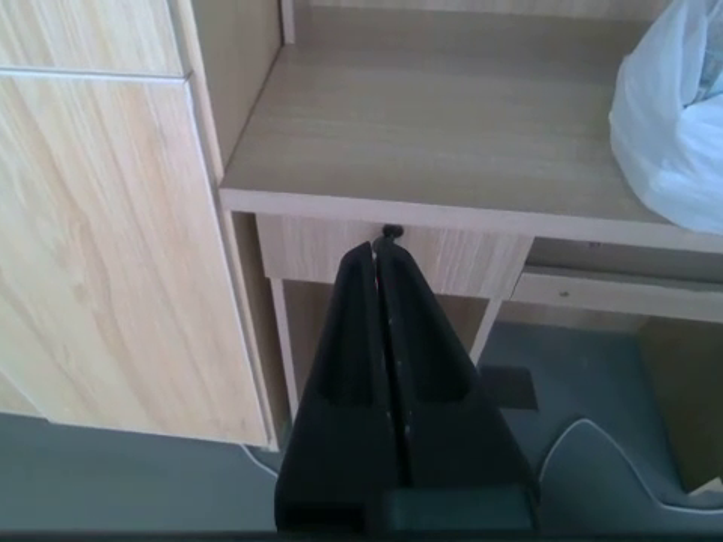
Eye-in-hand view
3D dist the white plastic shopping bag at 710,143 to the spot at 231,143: 42 cm
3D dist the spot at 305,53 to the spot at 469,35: 24 cm
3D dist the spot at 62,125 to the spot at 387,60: 42 cm
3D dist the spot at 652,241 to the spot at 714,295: 15 cm
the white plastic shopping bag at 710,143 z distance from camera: 43 cm
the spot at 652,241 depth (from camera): 49 cm
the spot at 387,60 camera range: 66 cm
